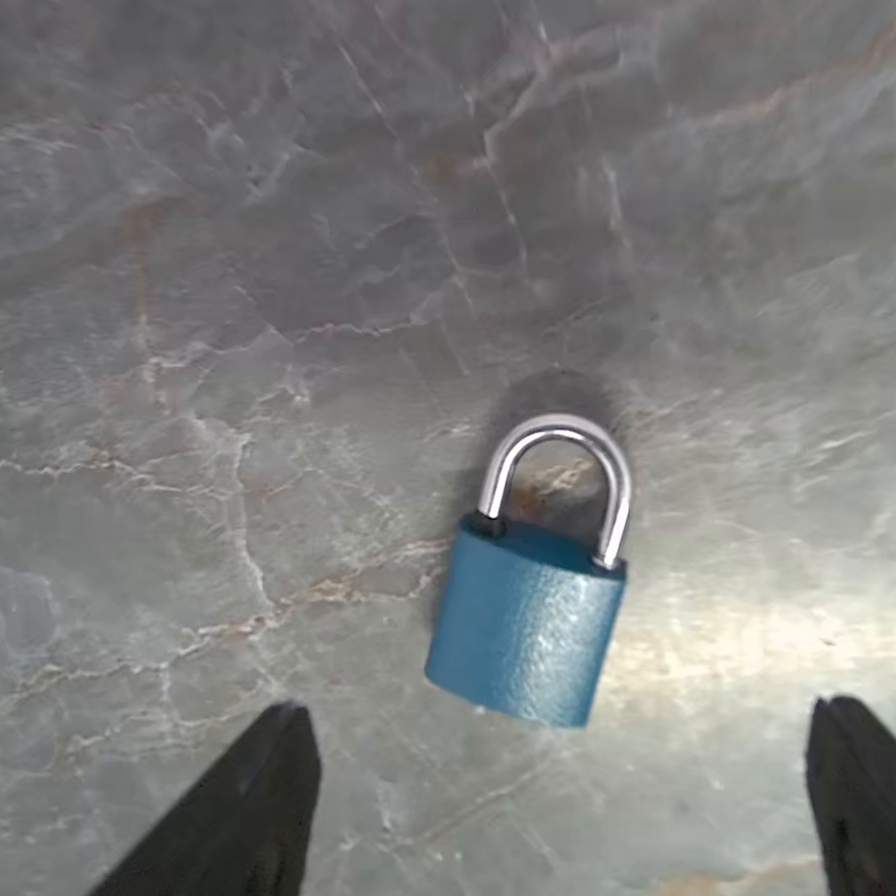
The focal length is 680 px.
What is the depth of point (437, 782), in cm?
16.8
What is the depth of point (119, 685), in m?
0.171
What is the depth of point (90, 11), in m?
0.141
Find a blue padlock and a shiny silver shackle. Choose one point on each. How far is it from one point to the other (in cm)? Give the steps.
Blue padlock: at (533, 593), depth ~ 14.1 cm
Shiny silver shackle: at (540, 429), depth ~ 14.8 cm
Difference across the image ~ 3.1 cm
Depth difference = 14.8 - 14.1 = 0.7 cm
Distance = sqrt(difference across the image**2 + depth difference**2) = sqrt(3.1**2 + 0.7**2) = 3.2 cm
